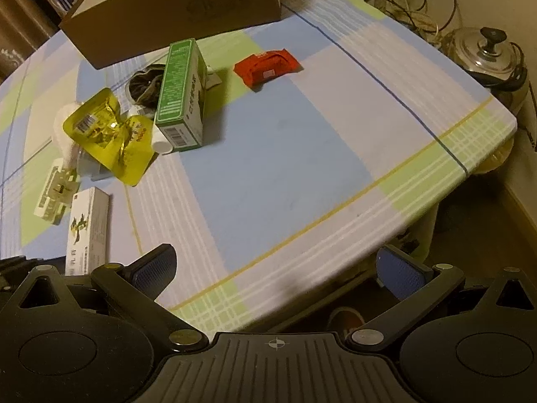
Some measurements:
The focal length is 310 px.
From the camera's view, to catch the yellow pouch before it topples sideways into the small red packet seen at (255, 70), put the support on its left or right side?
right
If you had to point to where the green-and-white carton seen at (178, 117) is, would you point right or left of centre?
left
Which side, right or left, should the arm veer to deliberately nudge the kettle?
right
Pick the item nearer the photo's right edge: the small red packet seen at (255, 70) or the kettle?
the kettle
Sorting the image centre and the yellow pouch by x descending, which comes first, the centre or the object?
the centre
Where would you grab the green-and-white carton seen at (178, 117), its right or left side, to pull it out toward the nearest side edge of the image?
left
